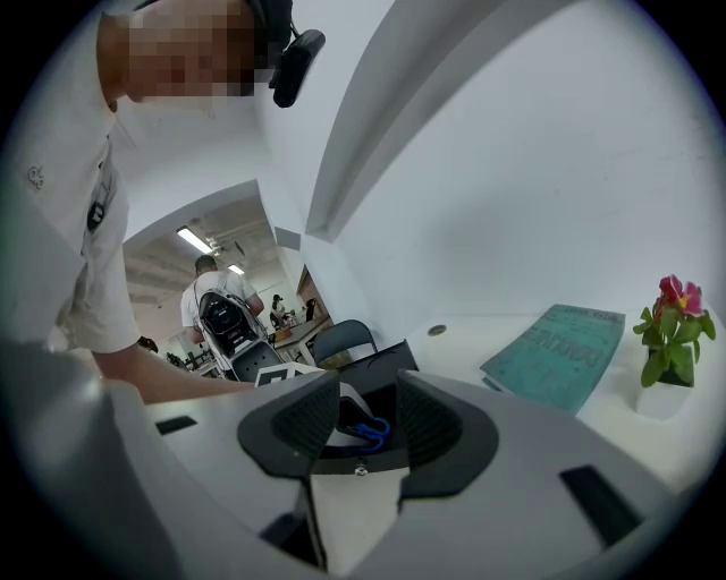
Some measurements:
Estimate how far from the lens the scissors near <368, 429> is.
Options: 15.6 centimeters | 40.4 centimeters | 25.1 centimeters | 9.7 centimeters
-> 25.1 centimeters
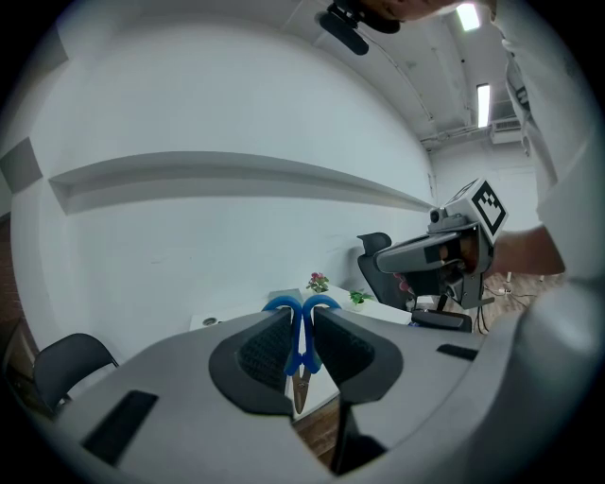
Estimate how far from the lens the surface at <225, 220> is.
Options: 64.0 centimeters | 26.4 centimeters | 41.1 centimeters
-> 64.0 centimeters
